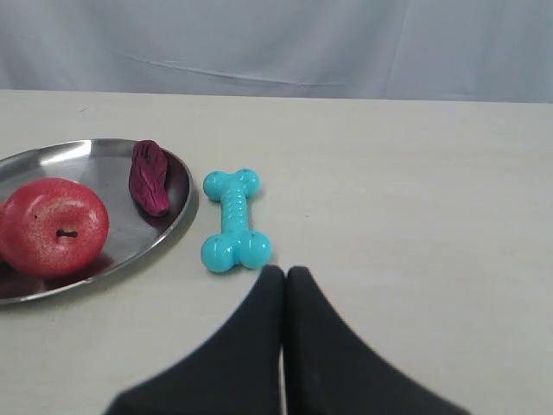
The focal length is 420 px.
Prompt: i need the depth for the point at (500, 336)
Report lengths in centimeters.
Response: 30.2 centimetres.

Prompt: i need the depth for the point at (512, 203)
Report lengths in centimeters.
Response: 42.6 centimetres.

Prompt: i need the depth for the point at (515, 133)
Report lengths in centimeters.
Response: 54.3 centimetres.

